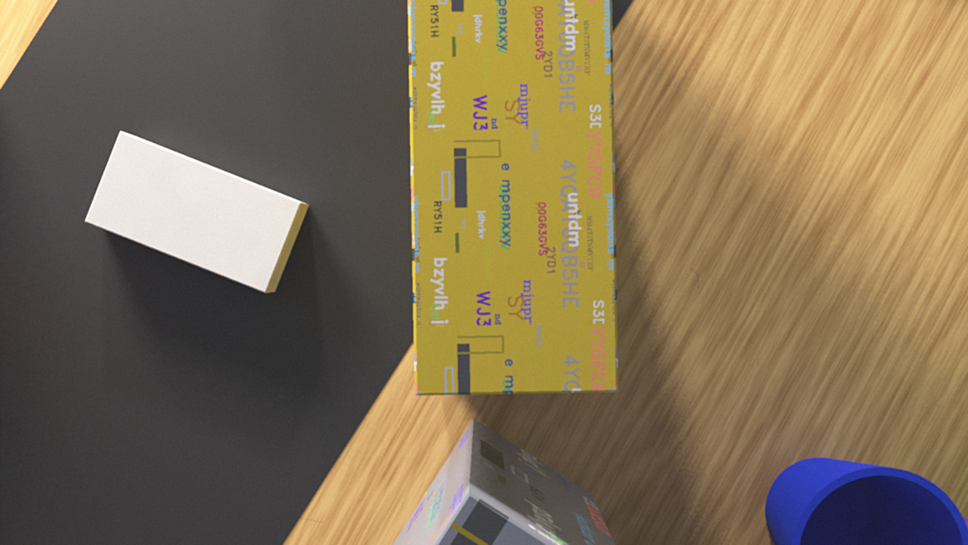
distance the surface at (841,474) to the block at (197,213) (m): 0.279
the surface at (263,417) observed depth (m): 0.686
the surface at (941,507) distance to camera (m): 0.586
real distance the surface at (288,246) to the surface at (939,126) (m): 0.285
